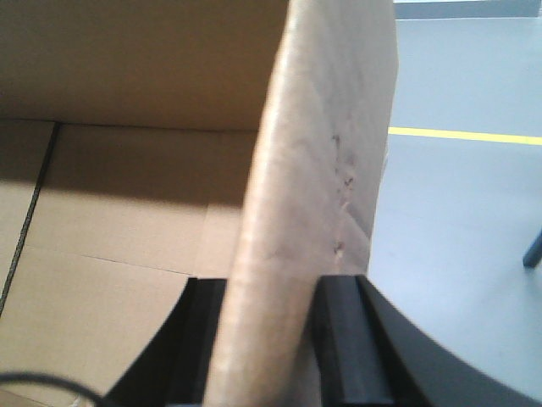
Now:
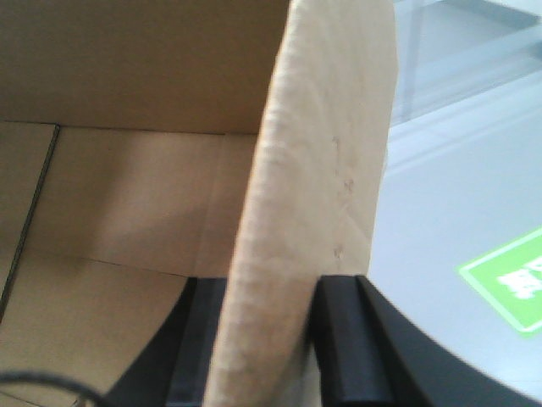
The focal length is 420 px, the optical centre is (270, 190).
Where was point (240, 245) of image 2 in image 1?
moved
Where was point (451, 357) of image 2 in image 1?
[452, 361]
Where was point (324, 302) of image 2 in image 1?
on the gripper
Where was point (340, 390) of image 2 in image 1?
on the gripper
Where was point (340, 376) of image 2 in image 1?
on the gripper
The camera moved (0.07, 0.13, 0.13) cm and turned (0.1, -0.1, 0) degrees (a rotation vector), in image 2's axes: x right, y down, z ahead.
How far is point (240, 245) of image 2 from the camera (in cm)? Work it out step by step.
Same point in image 1: it moved, so can't triangulate
Depth by eye ~ 8.4 cm
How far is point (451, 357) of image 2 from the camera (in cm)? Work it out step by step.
Same point in image 1: (452, 361)
Lens distortion: small
With the camera's turn undone = (452, 361) rotated by (-0.1, 0.1, 0) degrees = (453, 362)
Shift in y = 362 - 357 = 5 px, too small to triangulate
Depth by eye ~ 7.6 cm
